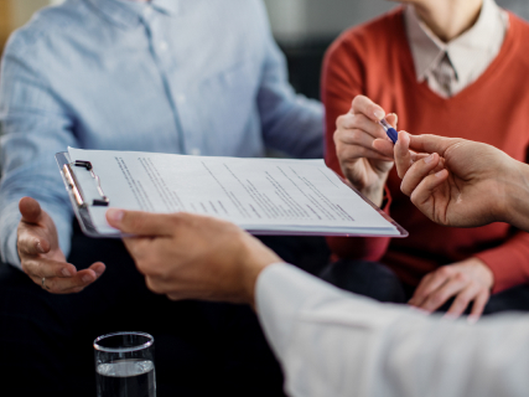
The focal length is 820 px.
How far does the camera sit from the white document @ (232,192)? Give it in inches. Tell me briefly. The depth of the white document @ (232,192) is 31.0in.
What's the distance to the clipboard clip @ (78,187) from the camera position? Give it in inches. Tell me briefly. The clipboard clip @ (78,187) lies at roughly 29.1in from the camera.
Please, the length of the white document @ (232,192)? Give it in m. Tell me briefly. At full length, the white document @ (232,192) measures close to 0.320m.
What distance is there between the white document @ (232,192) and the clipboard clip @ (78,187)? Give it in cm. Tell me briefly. The distance of the white document @ (232,192) from the clipboard clip @ (78,187) is about 14.2cm.
